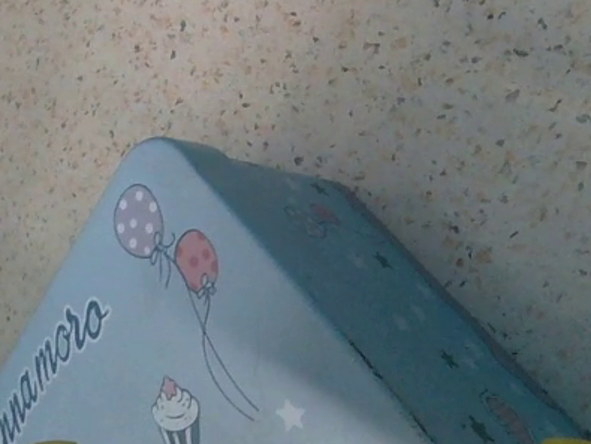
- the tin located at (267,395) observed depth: 0.11 meters
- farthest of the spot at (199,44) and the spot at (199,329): The spot at (199,44)
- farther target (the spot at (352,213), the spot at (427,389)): The spot at (352,213)
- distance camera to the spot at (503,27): 0.16 meters
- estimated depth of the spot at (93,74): 0.27 meters
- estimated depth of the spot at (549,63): 0.16 meters
